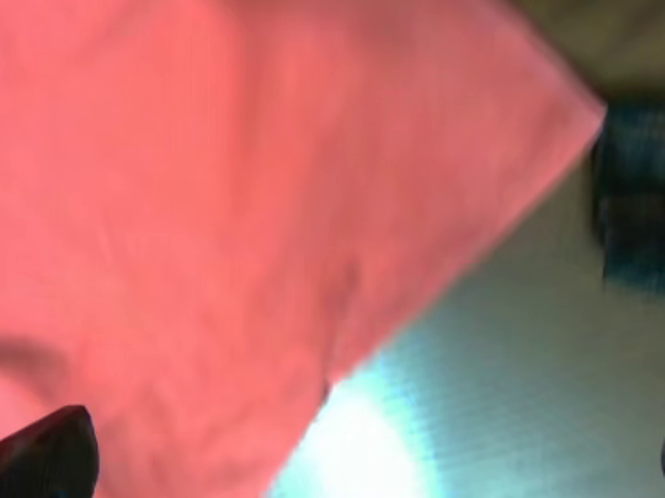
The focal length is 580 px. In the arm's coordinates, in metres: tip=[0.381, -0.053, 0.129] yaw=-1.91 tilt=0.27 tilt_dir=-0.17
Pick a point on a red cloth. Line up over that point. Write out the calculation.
Red cloth: at (185, 132)
Where the gripper would land: (393, 272)
Error right in the image ≈ -0.082 m
Error up in the image ≈ 0.055 m
Image right, in the arm's axes = (cos(yaw), sin(yaw)) = (cos(-1.91), sin(-1.91)) = (-0.333, -0.943)
Image up, in the arm's axes = (-sin(yaw), cos(yaw)) = (0.943, -0.333)
Move = error right × image right + error up × image up = -0.082 × (-0.333, -0.943) + 0.055 × (0.943, -0.333) = (0.079, 0.059) m
Target = tip + move = (0.381, -0.053) + (0.079, 0.059) = (0.460, 0.006) m
Length of the move = √(0.079² + 0.059²) = 0.099 m
Lined up to begin with (within 0.02 m)? 0.099 ≥ 0.02, so no
